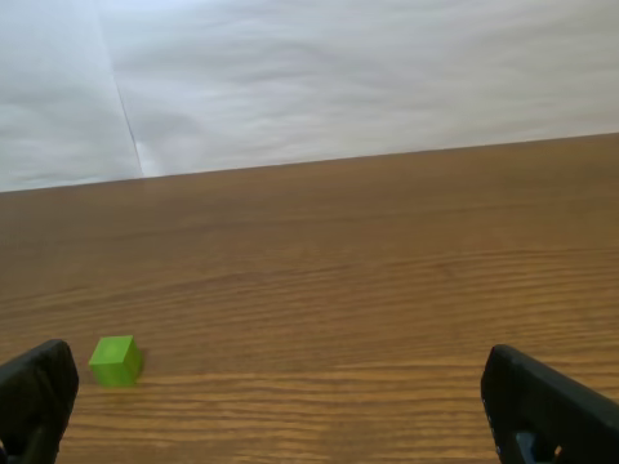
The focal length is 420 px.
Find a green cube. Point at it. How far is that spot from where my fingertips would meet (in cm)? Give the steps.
Where the fingertips would meet: at (277, 366), depth ≈ 9.9 cm
Green cube: at (116, 361), depth ≈ 31.3 cm
Forward = object depth - fingertip depth = 31.3 - 9.9 = 21.4 cm
Right of the fingertips ≈ -11.9 cm
Down from the fingertips ≈ 6.2 cm
Straight-line distance = √(forward² + right² + down²) = √(21.4² + (-11.9)² + 6.2²) = 25.3 cm
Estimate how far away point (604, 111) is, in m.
0.596
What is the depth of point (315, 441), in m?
0.265
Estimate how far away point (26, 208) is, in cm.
61.8
